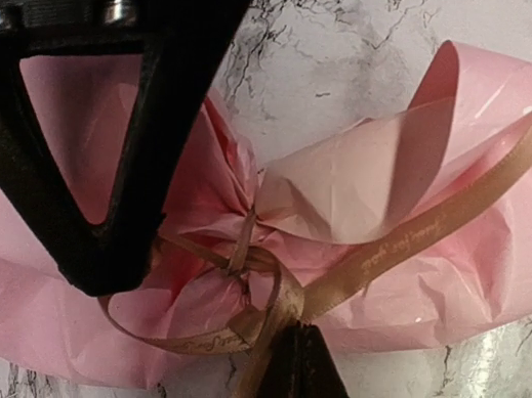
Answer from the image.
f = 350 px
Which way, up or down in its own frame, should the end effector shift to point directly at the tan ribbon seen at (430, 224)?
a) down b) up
b
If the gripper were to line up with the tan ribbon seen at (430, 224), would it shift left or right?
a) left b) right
b
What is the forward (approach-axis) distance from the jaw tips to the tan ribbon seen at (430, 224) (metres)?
0.008 m
